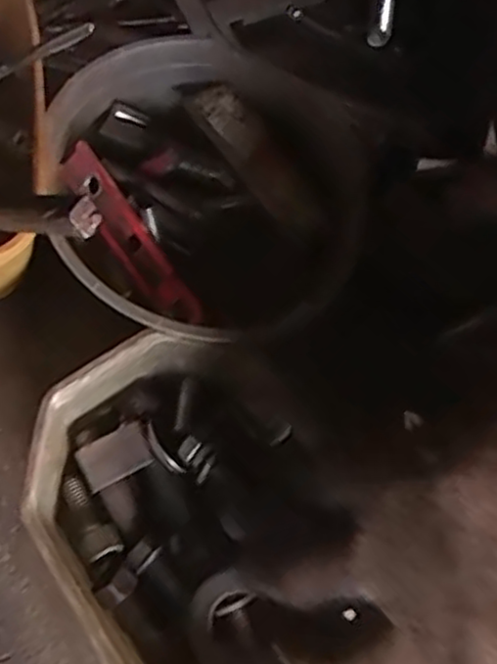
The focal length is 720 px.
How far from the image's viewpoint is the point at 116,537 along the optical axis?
0.32 meters

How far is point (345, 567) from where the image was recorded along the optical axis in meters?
0.25

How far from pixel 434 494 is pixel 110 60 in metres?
0.27

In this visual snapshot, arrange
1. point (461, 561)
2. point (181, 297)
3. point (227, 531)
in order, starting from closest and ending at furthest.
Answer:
point (461, 561) → point (227, 531) → point (181, 297)

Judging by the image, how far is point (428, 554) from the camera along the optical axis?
23.7 centimetres

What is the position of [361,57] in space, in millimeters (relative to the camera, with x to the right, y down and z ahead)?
(58, -143, 371)

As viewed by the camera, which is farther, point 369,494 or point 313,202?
point 313,202

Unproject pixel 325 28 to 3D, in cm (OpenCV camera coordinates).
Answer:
(4.0, -15.8, 37.0)

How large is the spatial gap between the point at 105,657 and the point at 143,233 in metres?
0.18

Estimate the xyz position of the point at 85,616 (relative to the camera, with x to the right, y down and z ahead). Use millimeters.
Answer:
(-62, 106, 277)

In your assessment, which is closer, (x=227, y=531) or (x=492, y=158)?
(x=227, y=531)

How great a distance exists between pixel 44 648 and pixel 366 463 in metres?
0.17

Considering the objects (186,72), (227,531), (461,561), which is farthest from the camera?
(186,72)

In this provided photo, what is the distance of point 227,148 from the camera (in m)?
0.38

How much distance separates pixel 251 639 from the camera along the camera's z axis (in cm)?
30.5

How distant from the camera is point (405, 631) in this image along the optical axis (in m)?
0.24

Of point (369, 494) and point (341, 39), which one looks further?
point (341, 39)

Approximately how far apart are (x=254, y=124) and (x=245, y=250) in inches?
2.74

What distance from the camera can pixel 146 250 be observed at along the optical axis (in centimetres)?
35.1

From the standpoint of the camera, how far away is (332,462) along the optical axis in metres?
0.26

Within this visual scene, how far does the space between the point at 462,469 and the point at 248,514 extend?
0.337 feet

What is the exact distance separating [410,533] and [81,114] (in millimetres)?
262

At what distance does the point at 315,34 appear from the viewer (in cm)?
36.9
